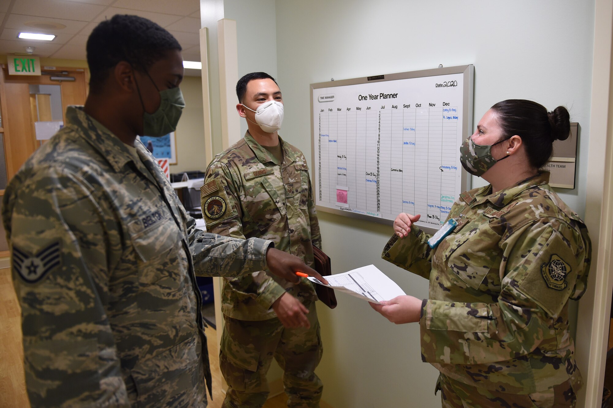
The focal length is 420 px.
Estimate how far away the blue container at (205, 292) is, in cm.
407.4
